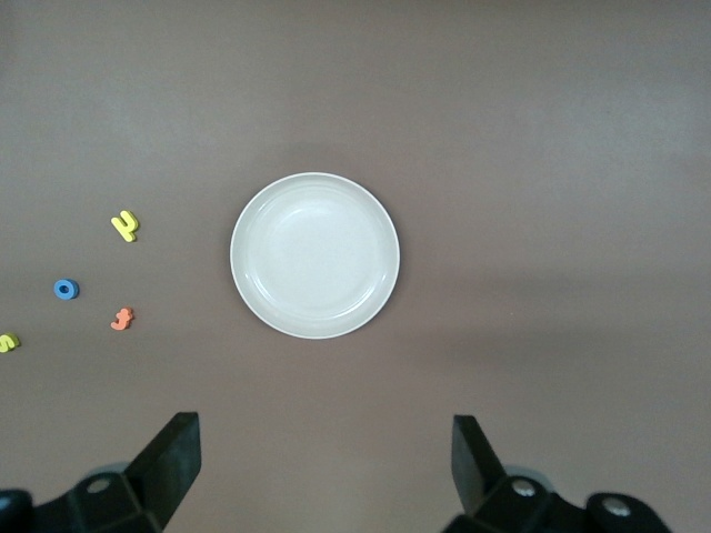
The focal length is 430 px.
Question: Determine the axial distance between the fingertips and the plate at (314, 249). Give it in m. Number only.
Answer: 0.366

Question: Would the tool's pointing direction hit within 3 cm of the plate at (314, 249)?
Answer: no

